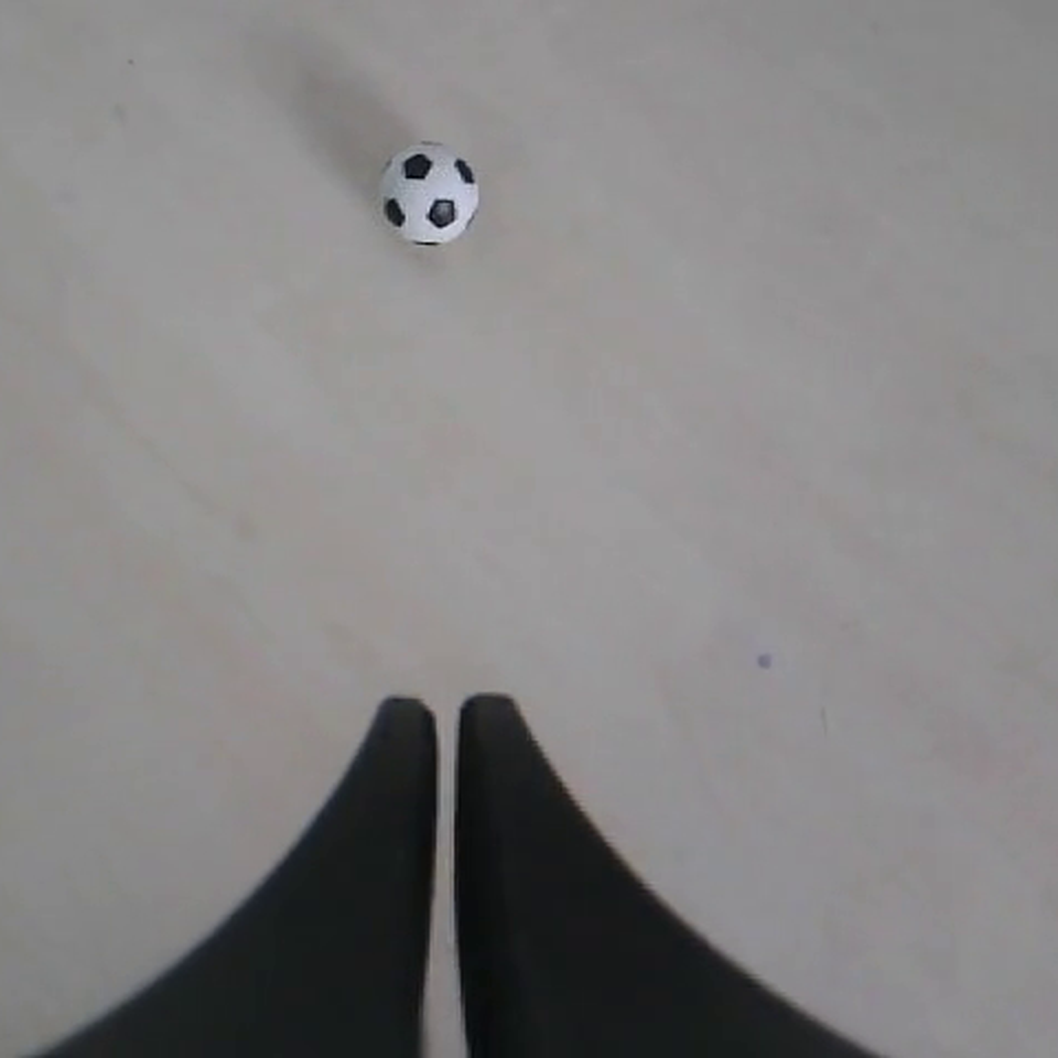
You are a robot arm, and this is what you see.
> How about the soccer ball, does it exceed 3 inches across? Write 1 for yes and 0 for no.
0
